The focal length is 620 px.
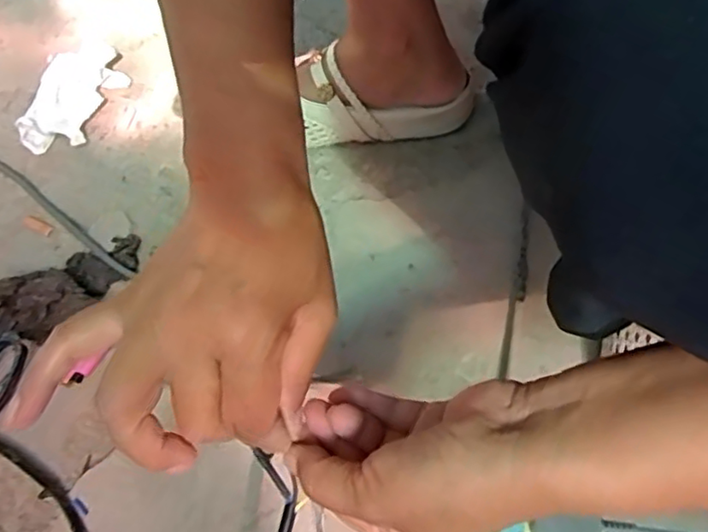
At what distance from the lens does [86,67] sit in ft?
2.159

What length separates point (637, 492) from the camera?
218 mm

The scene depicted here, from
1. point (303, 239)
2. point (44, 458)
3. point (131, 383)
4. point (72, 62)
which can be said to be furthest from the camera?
point (72, 62)

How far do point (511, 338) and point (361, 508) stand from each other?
24.5 cm

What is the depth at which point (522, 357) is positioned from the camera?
457mm

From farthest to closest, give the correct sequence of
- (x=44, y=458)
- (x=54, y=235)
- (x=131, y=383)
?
(x=54, y=235), (x=44, y=458), (x=131, y=383)

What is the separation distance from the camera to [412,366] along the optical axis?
0.473 meters

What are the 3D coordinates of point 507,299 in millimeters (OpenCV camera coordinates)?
(123, 27, 487)

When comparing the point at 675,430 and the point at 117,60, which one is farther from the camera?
the point at 117,60

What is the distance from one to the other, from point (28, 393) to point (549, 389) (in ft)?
0.679

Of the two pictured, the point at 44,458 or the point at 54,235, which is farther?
the point at 54,235

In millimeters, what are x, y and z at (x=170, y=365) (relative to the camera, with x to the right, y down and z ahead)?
(-73, 40, 254)

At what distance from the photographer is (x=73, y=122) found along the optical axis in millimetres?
635

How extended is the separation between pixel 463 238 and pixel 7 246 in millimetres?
411

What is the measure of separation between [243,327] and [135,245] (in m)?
0.351

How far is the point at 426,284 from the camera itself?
1.642ft

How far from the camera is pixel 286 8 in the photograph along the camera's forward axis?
0.302 meters

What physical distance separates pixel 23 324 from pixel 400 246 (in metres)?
0.311

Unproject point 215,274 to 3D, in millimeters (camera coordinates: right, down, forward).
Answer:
(-56, 3, 254)

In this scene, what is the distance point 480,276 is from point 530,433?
27.0cm

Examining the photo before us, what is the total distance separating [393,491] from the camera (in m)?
0.247

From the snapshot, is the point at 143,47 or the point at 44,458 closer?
the point at 44,458

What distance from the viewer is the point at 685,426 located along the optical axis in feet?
0.708
